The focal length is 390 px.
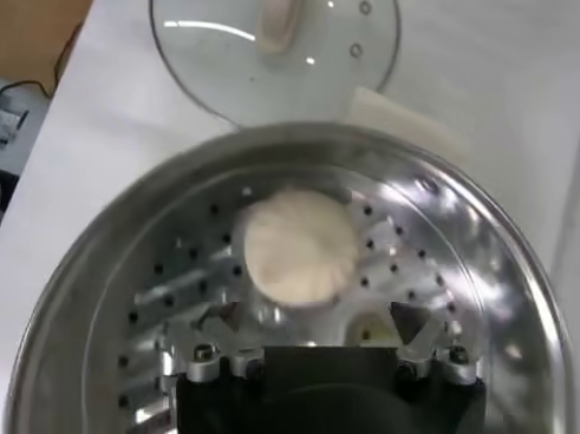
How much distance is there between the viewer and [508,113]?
46.9cm

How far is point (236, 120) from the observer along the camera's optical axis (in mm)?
425

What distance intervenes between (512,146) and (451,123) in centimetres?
8.3

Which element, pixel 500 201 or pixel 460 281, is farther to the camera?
pixel 500 201

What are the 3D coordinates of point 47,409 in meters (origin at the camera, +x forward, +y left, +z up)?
(0.205, 0.128, -0.102)

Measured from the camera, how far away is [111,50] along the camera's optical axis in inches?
16.51

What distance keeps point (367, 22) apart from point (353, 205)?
0.284m

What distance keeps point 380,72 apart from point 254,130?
0.980 feet

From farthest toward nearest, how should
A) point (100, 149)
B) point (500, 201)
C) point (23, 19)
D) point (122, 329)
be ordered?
point (23, 19)
point (500, 201)
point (100, 149)
point (122, 329)

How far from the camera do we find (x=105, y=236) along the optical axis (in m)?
0.202

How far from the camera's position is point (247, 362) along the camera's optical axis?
0.476 ft

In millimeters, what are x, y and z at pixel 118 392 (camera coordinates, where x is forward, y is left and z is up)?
(255, 113, -115)

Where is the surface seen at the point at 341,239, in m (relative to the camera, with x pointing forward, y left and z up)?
(0.238, -0.032, -0.014)

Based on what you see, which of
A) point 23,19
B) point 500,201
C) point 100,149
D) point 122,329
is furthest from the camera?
point 23,19

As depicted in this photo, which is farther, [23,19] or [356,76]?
[23,19]

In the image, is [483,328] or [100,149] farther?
[100,149]

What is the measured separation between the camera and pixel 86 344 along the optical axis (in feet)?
0.796

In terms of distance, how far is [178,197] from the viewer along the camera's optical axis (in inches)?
10.16

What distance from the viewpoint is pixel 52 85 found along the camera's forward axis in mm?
1063

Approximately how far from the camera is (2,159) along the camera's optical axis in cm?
85.9

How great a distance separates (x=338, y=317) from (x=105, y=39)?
0.381 metres

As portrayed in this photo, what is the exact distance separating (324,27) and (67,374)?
1.367 feet

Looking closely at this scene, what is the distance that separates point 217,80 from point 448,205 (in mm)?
293
